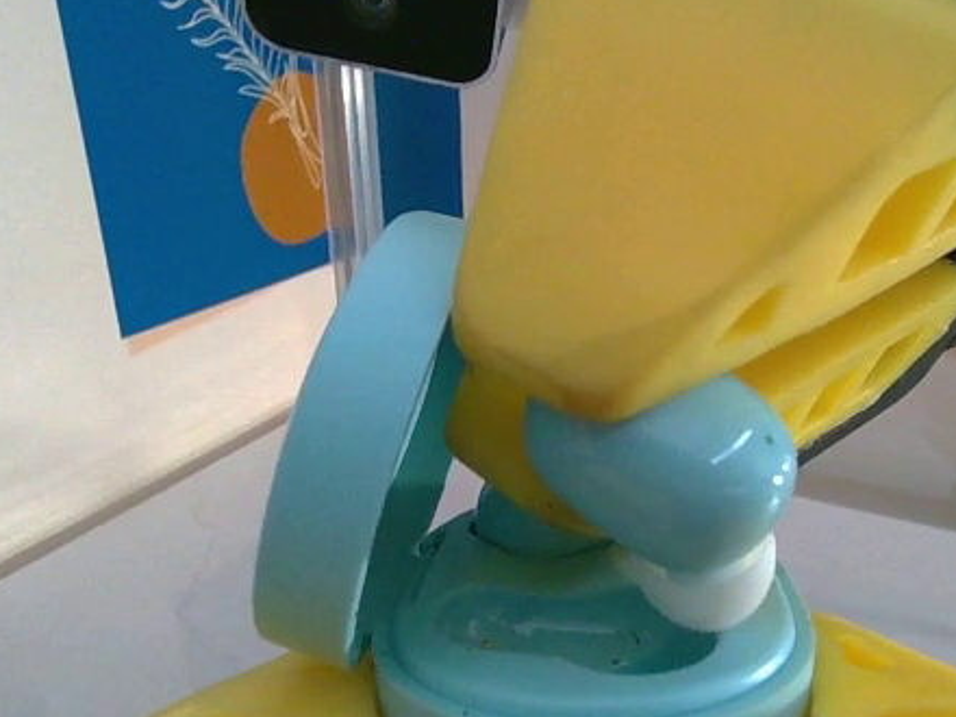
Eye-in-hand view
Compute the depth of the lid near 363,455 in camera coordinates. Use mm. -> 64 mm from the camera.
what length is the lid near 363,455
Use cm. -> I make the lid near 363,455 about 3.8 cm.
